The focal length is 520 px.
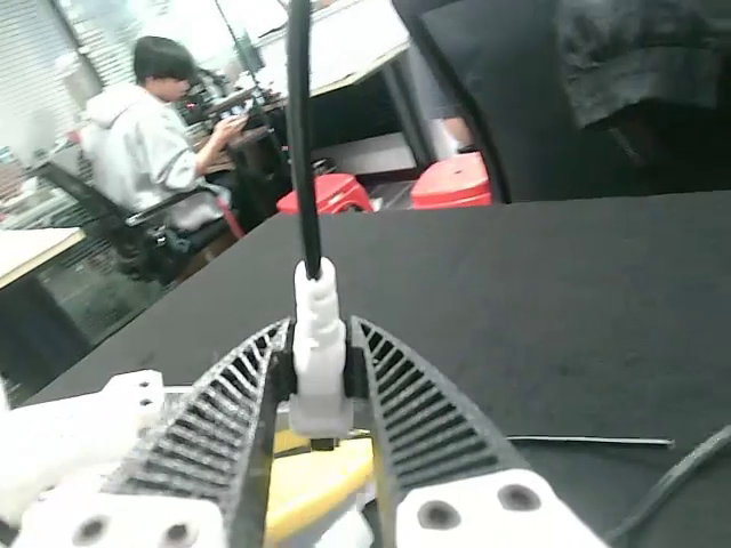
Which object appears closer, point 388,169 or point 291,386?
point 291,386

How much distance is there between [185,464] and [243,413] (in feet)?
0.047

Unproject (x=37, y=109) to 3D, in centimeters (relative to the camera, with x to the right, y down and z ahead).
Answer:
(-174.2, -85.1, 281.7)

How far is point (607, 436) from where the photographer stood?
265 mm

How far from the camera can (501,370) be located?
1.107 feet

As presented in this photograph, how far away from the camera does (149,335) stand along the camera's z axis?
2.093 ft

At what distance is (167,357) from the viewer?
0.559m

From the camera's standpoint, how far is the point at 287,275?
0.623 meters

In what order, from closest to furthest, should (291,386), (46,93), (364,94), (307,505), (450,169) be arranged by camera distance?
1. (291,386)
2. (307,505)
3. (450,169)
4. (364,94)
5. (46,93)

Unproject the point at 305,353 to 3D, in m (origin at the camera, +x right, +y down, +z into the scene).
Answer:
(-0.012, 0.020, 0.118)

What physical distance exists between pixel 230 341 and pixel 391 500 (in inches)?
18.52

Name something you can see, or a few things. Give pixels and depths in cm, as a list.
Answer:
- white two-prong plug [318, 371]: 11.9 cm

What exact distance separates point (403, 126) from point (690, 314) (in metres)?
2.255

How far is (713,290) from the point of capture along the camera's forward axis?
0.318 meters

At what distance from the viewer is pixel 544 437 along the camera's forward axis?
0.277 metres

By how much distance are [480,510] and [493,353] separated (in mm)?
292

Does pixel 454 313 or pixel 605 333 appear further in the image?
pixel 454 313

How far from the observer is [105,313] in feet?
7.806
